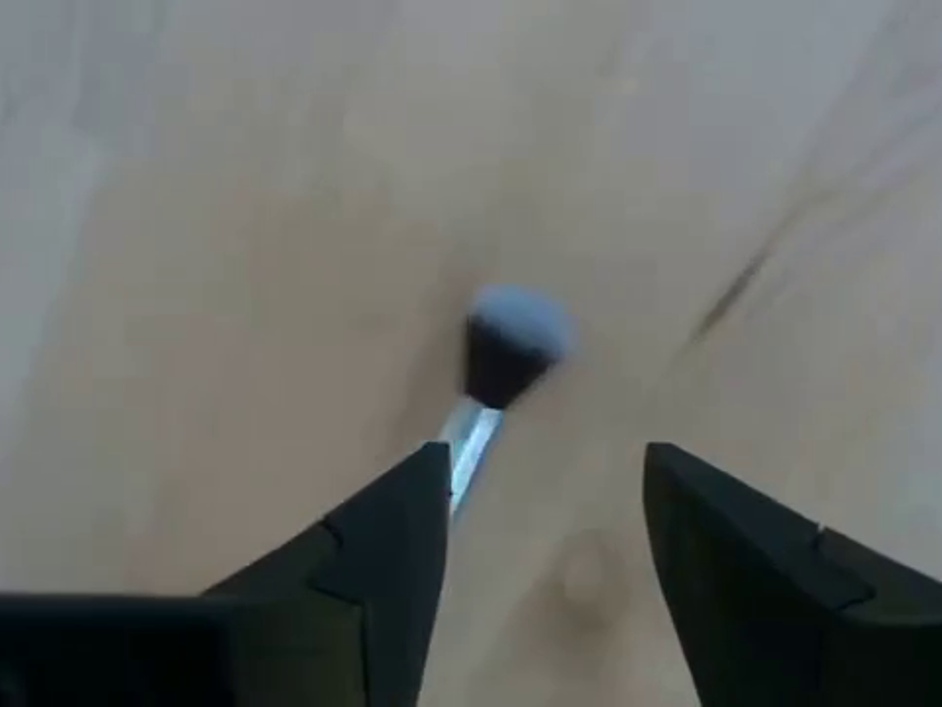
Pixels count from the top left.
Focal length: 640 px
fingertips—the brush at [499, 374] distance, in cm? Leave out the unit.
4.5
